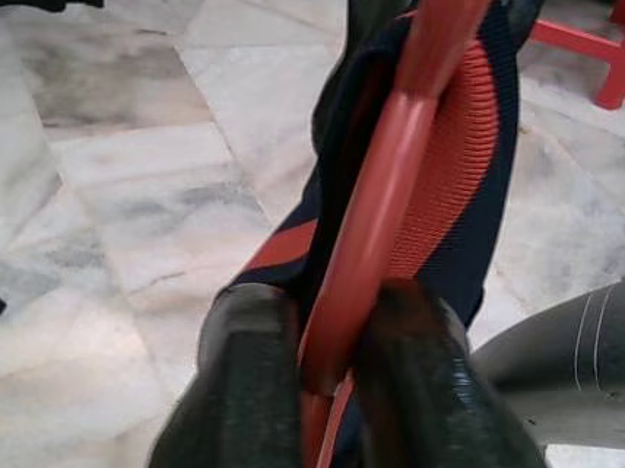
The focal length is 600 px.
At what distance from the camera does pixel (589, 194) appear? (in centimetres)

117.2 cm

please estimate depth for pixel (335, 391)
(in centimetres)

8.7 cm

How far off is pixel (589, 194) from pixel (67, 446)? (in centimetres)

102.6 cm

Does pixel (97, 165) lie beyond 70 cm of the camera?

Yep

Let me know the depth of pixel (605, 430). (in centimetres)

35.1 cm

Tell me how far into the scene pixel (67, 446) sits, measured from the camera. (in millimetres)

774 mm

